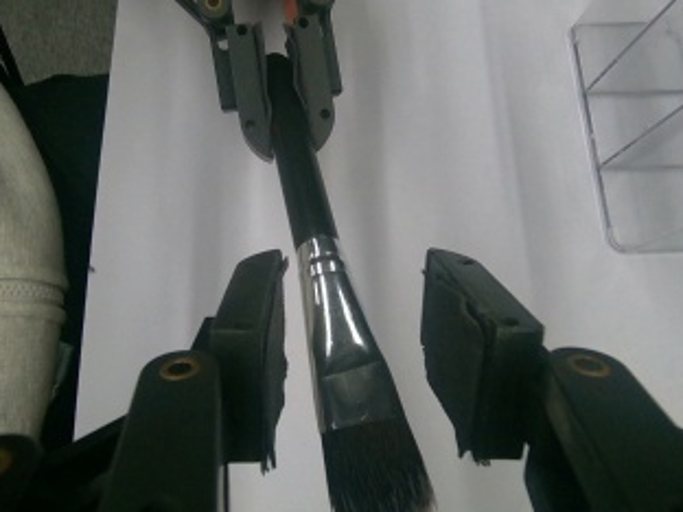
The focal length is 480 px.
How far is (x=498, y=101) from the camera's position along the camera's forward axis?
250 millimetres

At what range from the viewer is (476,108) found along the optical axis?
248 mm

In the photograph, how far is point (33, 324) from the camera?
0.247m

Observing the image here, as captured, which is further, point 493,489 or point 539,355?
point 493,489

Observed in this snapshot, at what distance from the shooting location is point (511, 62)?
0.840 ft

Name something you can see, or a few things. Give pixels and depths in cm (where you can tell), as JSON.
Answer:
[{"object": "clear box", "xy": [681, 136]}, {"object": "brush", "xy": [331, 324], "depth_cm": 10.2}]

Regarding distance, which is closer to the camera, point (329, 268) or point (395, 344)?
point (329, 268)

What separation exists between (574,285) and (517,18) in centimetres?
14.7

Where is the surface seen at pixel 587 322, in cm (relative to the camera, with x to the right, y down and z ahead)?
(11.3, 3.1, 22.5)

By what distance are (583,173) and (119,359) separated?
23.9 centimetres

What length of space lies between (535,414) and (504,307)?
17 mm

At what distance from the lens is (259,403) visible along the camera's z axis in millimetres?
74

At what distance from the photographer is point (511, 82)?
0.830 feet

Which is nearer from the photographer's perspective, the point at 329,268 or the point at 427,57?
the point at 329,268

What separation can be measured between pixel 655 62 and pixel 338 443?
0.204 metres

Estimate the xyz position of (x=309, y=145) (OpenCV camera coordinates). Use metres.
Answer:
(-0.010, -0.033, 0.142)

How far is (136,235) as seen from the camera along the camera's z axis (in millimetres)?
221

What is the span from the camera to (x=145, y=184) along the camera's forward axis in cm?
22.7
